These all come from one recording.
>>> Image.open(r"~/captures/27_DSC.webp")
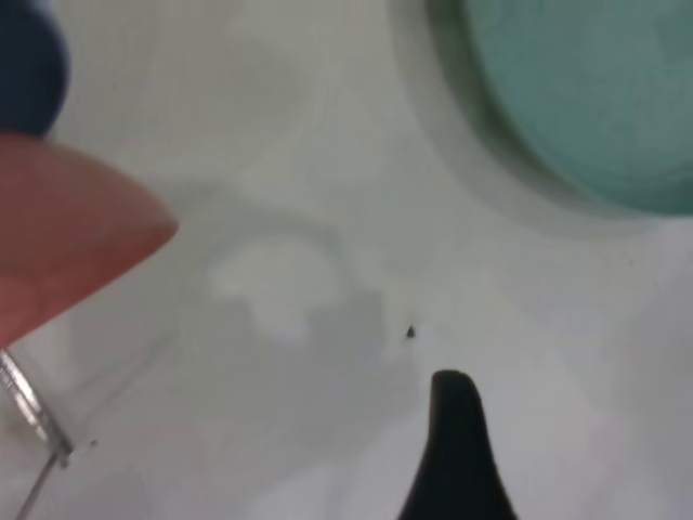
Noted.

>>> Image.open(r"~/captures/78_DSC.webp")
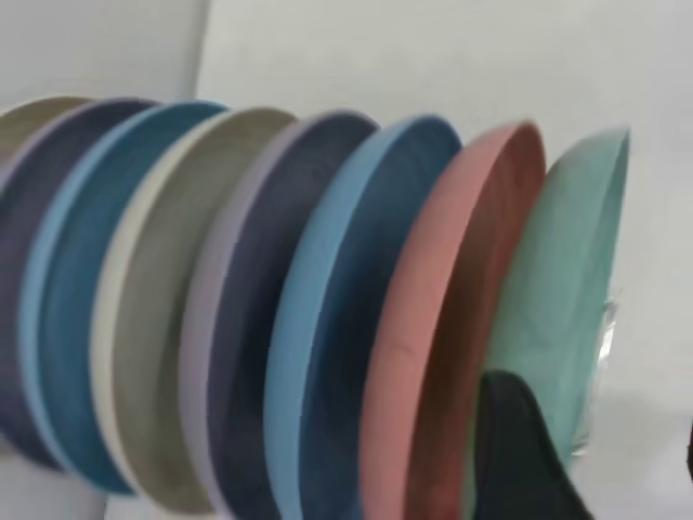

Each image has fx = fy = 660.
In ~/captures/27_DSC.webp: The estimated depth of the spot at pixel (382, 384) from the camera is 0.26 m.
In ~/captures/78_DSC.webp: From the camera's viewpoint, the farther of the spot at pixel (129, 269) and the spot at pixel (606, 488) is the spot at pixel (606, 488).
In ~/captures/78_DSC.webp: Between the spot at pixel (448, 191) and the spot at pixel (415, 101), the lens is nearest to the spot at pixel (448, 191).
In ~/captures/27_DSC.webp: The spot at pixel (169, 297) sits 0.23 m from the camera.
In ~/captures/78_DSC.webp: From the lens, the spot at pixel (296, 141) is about 0.27 m away.
